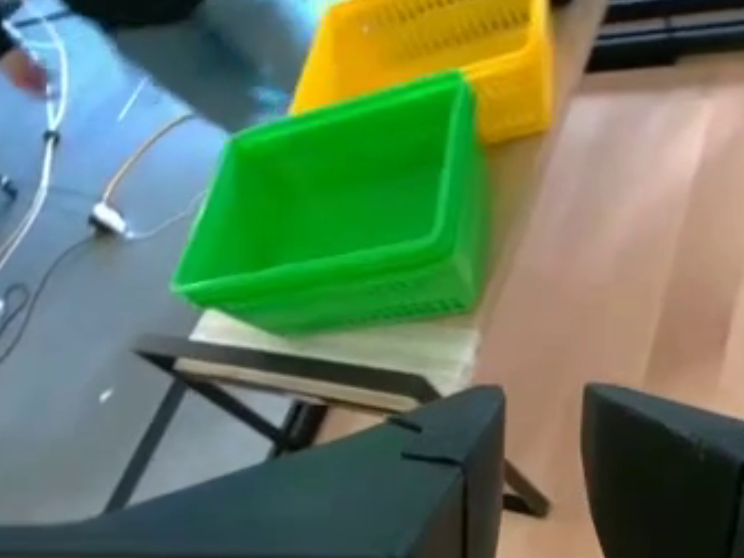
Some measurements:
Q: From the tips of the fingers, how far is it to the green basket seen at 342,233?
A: 33.2 centimetres
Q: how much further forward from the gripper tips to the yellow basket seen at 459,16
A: 40.3 centimetres
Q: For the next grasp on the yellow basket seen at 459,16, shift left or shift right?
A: left
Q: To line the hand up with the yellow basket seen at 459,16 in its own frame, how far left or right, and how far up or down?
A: 2.4 centimetres to the left, 6.7 centimetres up
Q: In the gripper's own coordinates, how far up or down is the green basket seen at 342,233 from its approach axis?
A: 5.5 centimetres down
